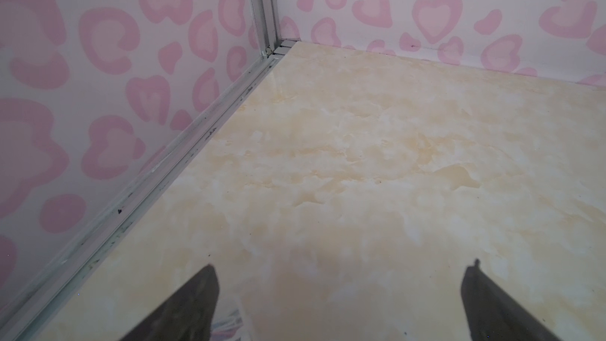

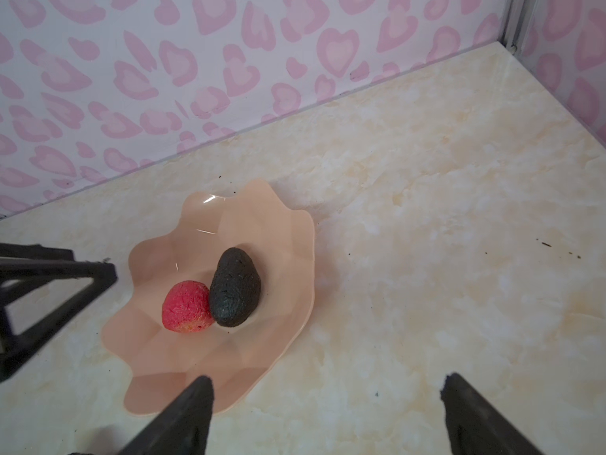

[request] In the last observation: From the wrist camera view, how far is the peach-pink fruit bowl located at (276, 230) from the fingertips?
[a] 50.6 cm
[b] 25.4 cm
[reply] [b]
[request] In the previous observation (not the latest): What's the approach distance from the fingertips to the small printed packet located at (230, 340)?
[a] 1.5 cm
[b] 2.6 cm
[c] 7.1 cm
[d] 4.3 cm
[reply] [a]
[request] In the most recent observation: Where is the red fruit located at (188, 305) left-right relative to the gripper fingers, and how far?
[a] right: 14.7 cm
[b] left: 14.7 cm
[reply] [b]
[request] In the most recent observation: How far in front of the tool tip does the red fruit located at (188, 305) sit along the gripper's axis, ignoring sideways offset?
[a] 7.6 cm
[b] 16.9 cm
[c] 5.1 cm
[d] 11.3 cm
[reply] [b]
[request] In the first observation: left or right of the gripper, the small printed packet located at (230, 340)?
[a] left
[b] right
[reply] [a]
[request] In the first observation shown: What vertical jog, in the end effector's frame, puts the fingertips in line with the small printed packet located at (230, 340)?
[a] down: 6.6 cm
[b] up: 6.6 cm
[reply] [a]
